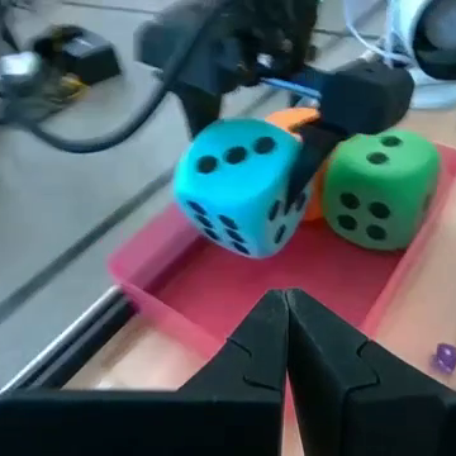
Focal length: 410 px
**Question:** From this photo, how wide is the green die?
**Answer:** 0.082 meters

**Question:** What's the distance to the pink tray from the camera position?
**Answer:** 0.361 meters

